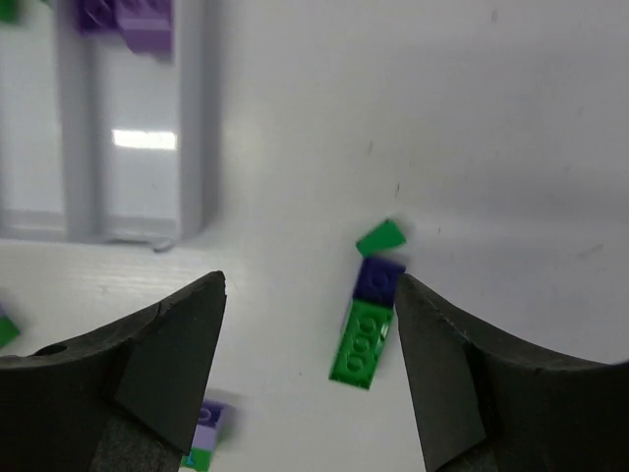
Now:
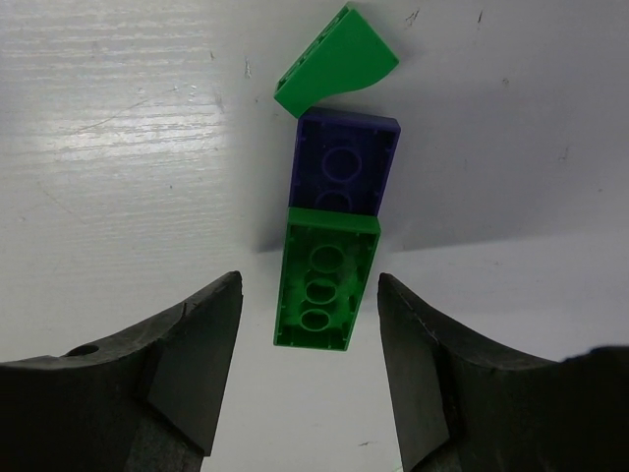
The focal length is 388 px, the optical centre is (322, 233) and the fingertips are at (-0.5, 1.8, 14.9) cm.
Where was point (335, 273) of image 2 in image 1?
[371, 336]
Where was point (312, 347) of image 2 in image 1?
[350, 384]
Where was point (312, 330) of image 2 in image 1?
[352, 373]
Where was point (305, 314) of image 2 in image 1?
[349, 360]
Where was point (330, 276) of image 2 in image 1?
[368, 337]
